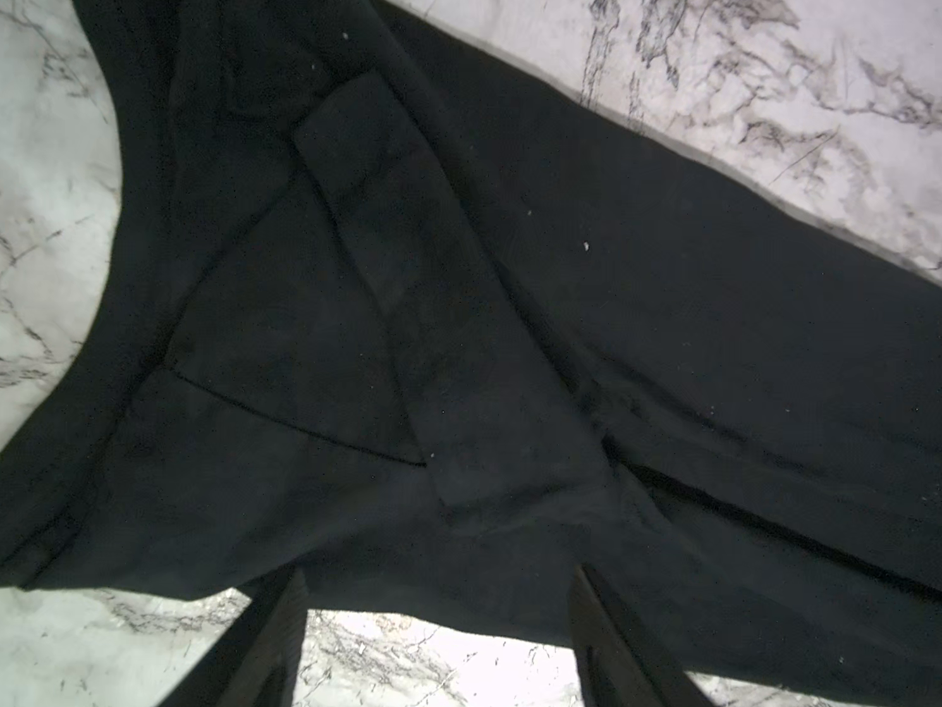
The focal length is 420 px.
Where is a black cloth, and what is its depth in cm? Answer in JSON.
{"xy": [466, 350], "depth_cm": 16.7}
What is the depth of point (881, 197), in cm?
22.3
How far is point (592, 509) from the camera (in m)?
0.18
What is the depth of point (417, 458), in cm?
18.3
